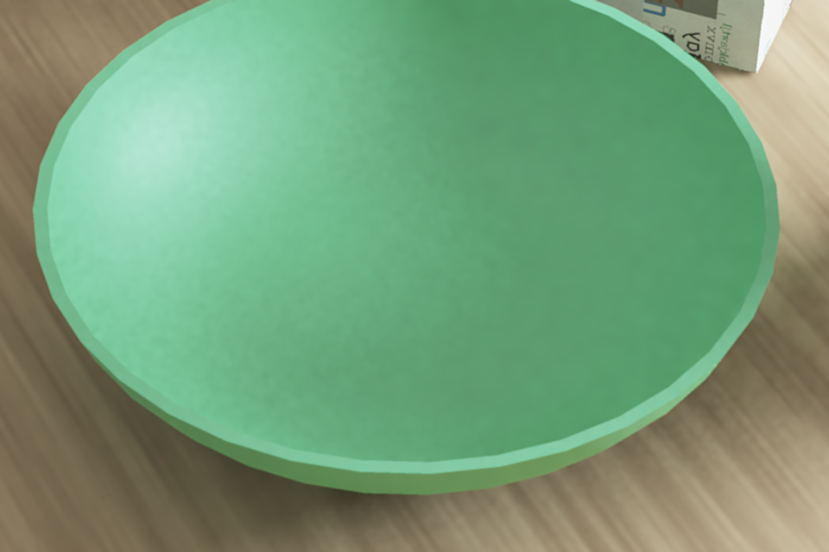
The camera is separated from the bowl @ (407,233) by 70.9 centimeters.
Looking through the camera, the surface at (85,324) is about 63.9 centimeters away.
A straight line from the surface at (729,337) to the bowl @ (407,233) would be 9.9 centimeters long.
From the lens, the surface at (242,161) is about 71.5 centimeters away.
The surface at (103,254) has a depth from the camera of 67.9 centimeters.
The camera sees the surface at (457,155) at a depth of 72.3 centimeters.
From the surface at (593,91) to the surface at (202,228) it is 9.6 centimeters.
